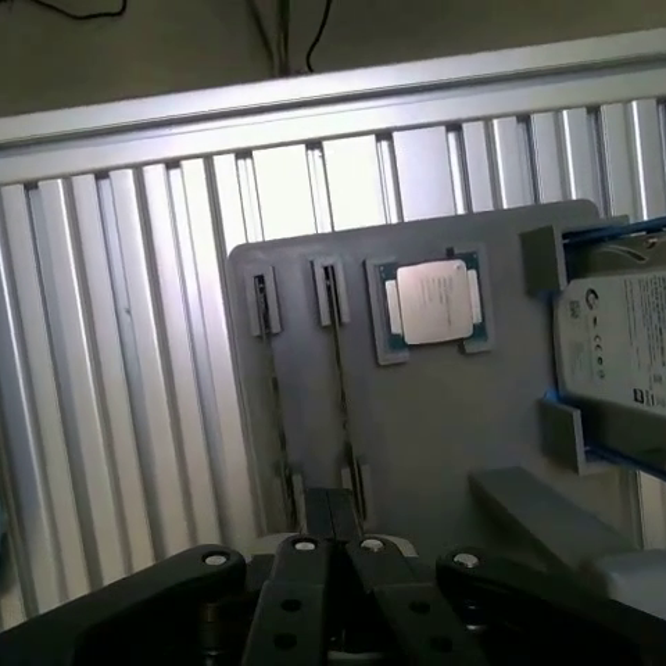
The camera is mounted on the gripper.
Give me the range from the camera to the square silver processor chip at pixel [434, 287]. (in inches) About 11.4 in
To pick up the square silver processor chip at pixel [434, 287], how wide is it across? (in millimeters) About 38 mm
